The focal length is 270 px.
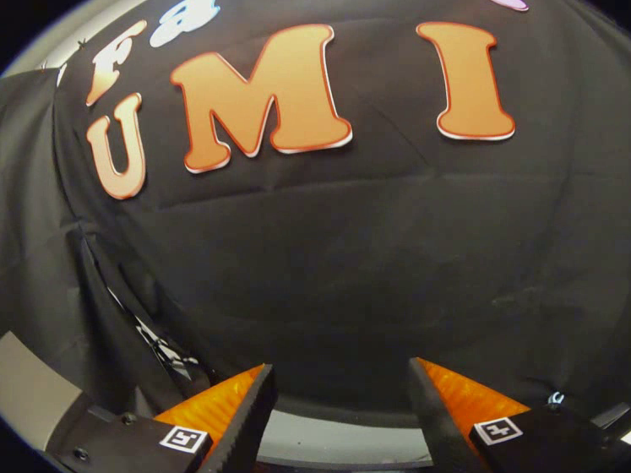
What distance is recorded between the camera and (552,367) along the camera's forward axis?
55.2 centimetres

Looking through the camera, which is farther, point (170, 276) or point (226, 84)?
point (170, 276)

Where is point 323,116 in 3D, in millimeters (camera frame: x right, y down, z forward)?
(10, -267, 482)

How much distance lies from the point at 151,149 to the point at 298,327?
2.219 ft

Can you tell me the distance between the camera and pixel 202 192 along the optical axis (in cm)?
59.4

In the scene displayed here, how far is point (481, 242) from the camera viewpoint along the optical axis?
50.9 centimetres

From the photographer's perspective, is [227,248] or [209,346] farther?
[209,346]

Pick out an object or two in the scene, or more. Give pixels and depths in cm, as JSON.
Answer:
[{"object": "black cloth wall", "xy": [382, 263], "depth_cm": 57.5}, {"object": "washing machine", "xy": [339, 448], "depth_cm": 82.7}]

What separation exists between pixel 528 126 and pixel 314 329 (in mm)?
781

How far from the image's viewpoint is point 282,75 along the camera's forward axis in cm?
46.0

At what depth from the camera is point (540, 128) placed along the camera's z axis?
384 mm

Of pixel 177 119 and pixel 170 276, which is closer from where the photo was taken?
pixel 177 119

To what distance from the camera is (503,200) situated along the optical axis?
0.465 metres

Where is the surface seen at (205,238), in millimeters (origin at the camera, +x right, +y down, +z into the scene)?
(-278, 3, 650)

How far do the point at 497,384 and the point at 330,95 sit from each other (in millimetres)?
1107

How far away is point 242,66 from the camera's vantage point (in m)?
0.463

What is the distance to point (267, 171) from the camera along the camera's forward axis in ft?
1.791

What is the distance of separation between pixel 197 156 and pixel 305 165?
0.843 feet
